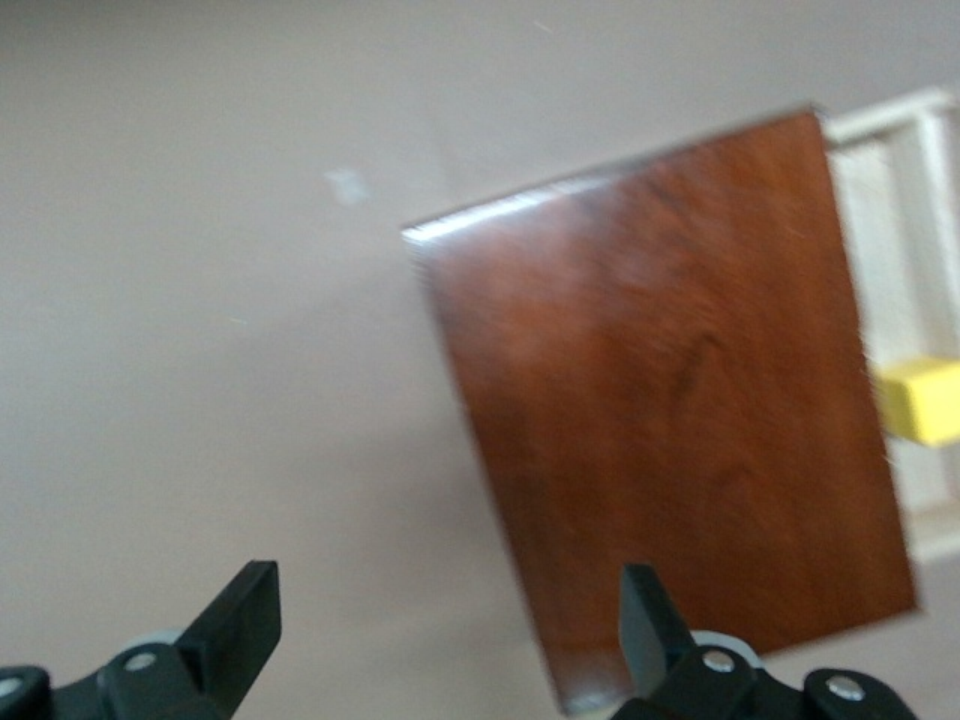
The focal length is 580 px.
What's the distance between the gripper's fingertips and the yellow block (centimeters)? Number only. 41.2
